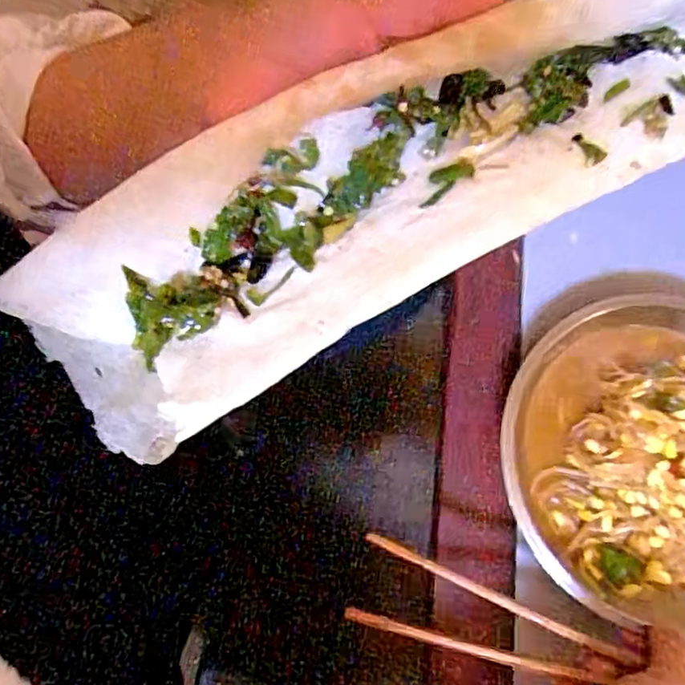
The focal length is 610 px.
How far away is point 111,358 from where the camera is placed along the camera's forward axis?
10.95 inches

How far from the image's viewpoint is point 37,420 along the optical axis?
365 mm

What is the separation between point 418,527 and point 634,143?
262mm

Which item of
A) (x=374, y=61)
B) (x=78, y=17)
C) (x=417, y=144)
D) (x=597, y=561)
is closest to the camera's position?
(x=374, y=61)

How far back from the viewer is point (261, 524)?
15.85 inches

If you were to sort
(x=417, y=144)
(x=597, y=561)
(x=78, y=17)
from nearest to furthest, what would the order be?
(x=417, y=144) < (x=78, y=17) < (x=597, y=561)

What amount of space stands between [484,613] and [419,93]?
314 mm

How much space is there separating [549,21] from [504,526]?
0.289 m

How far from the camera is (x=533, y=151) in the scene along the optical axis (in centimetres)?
25.1

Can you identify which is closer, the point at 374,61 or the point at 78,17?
the point at 374,61

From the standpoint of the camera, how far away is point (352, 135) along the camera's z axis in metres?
0.258

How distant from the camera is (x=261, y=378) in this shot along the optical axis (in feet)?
0.790

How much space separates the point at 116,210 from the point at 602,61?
218mm

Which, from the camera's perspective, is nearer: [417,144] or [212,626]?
[417,144]

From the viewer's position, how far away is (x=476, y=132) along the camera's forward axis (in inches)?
10.27

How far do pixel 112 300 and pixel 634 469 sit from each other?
0.990 feet

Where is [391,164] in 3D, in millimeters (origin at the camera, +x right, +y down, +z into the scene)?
(21, -78, 263)

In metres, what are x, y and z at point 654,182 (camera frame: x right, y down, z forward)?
(0.221, -0.115, 0.433)

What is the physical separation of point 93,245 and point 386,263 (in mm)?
120

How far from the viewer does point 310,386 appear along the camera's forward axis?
0.389 m

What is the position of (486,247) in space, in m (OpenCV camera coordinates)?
(0.055, -0.037, 0.236)

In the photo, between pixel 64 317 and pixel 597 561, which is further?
pixel 597 561

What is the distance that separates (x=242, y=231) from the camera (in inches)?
10.14
